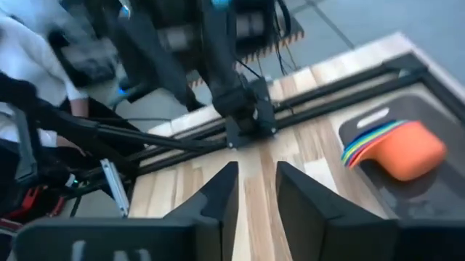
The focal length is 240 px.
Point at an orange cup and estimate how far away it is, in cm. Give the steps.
Pixel: (409, 151)
Endpoints: (386, 136), (411, 179)
Size in the image = sqrt((411 - 386)**2 + (179 - 136)**2) = 50 px
Actual size ~ 7.0 cm
Depth = focal length * actual size / size in the image = 240 * 7.0 / 50 = 33.6 cm
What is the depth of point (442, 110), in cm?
41.2
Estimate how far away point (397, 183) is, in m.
0.37
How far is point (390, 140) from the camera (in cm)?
33.3
